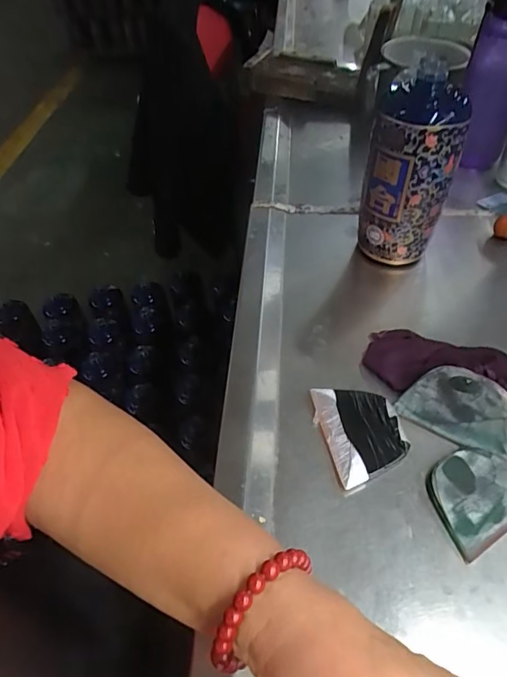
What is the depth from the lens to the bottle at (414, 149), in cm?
46.8
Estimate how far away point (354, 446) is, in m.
0.367
